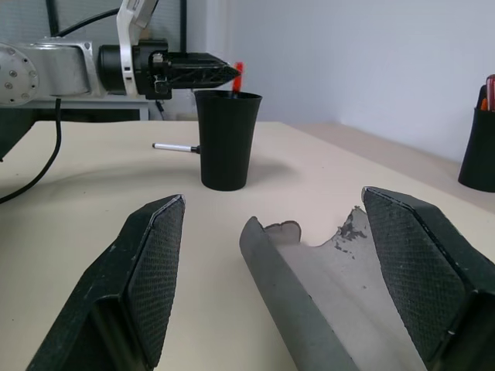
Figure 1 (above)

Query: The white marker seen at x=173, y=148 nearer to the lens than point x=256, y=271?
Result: no
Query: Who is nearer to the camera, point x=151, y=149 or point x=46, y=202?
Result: point x=46, y=202
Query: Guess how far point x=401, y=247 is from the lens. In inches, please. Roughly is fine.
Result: 3 inches
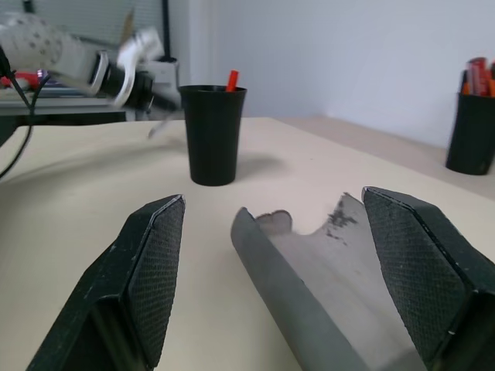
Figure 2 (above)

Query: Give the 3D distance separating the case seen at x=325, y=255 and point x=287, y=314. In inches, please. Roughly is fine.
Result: 3 inches
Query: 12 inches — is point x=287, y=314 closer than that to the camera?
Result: yes
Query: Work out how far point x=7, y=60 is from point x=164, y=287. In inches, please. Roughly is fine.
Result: 16 inches
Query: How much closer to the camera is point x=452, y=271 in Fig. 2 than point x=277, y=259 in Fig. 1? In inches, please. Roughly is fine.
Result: 6 inches
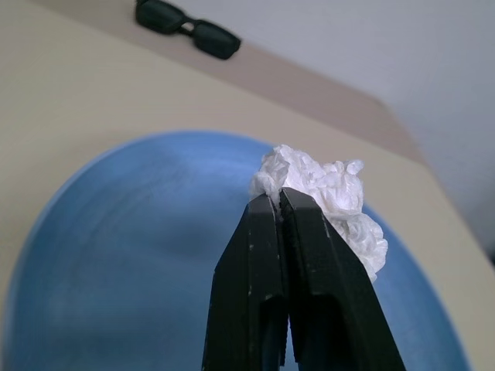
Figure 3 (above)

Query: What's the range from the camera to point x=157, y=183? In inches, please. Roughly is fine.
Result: 7 inches
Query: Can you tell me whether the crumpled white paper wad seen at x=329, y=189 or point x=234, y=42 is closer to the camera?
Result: the crumpled white paper wad seen at x=329, y=189
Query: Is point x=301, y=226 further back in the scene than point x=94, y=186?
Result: no
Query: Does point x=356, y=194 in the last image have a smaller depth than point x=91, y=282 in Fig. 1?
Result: no
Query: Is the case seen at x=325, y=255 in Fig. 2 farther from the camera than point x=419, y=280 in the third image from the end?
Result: yes
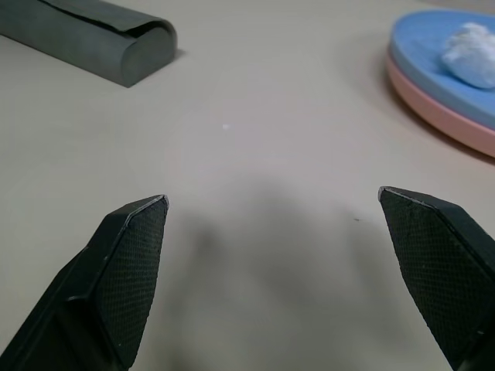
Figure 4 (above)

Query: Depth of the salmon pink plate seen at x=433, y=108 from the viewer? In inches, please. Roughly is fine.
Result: 8 inches
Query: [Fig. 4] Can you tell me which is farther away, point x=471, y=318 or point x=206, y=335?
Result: point x=206, y=335
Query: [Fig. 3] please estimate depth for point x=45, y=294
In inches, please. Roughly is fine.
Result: 5 inches
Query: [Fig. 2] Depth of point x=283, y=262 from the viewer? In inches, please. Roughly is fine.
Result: 8 inches
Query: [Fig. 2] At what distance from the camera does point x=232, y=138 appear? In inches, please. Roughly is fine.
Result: 15 inches
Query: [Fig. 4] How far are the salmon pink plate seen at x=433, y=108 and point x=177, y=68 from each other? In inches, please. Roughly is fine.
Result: 8 inches
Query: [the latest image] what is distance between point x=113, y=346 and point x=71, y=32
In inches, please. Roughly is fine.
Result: 9 inches
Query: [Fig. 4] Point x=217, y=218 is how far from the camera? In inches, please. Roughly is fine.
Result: 6 inches
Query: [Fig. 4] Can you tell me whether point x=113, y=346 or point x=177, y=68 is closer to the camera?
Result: point x=113, y=346
